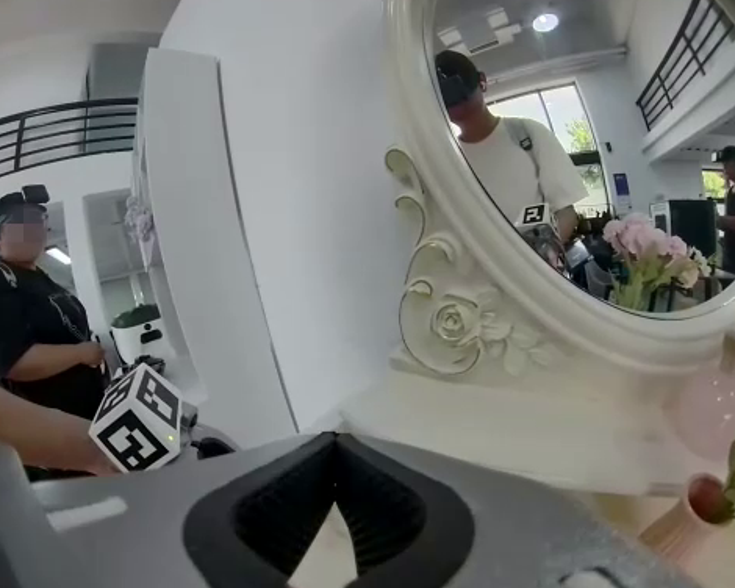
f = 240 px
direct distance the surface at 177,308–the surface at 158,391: 18 inches
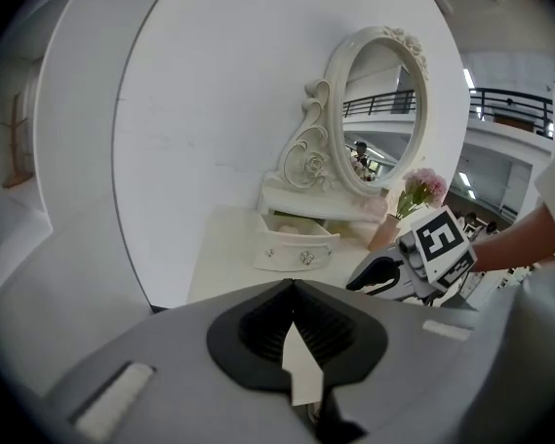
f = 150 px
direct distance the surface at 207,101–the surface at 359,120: 186 inches
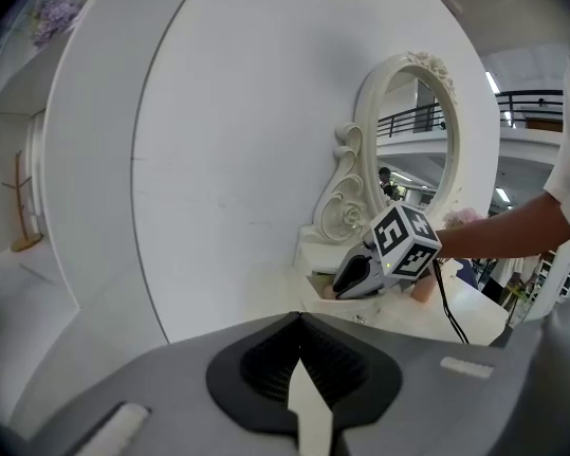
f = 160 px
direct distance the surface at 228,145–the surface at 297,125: 7 inches
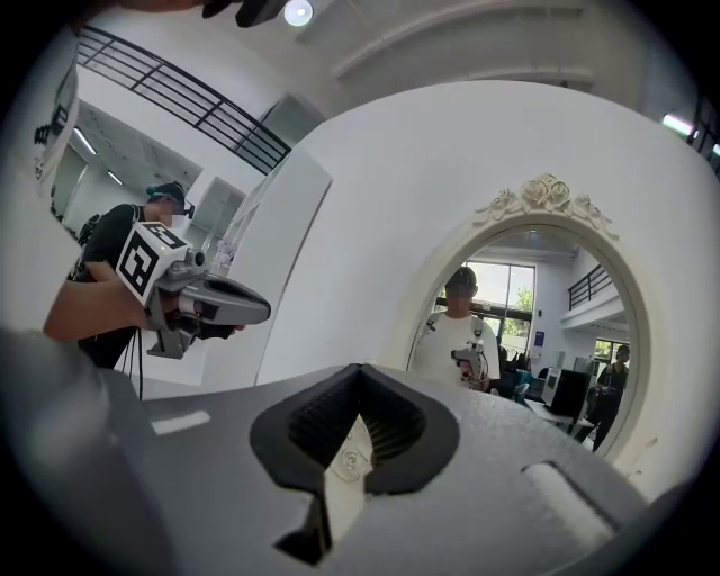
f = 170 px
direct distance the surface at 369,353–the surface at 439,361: 7 inches
